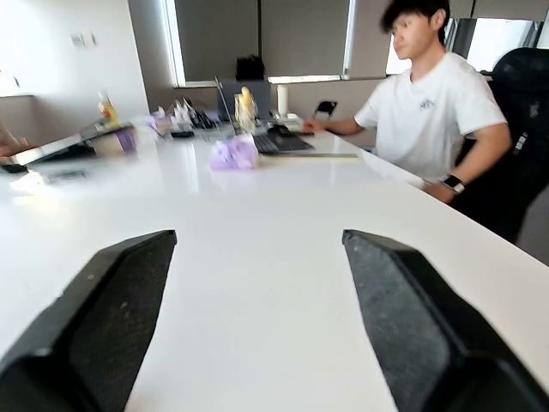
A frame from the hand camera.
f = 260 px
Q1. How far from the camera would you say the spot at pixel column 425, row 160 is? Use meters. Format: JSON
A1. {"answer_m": 0.940}

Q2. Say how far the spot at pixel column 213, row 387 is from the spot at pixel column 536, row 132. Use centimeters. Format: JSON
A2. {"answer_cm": 120.5}

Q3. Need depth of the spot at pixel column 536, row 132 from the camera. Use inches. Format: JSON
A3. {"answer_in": 33.2}

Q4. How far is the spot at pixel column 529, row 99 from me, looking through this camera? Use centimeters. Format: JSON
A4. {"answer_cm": 85.5}

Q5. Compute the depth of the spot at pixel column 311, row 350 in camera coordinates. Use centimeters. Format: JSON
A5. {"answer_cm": 22.1}

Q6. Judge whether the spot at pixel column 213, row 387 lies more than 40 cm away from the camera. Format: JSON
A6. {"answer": false}

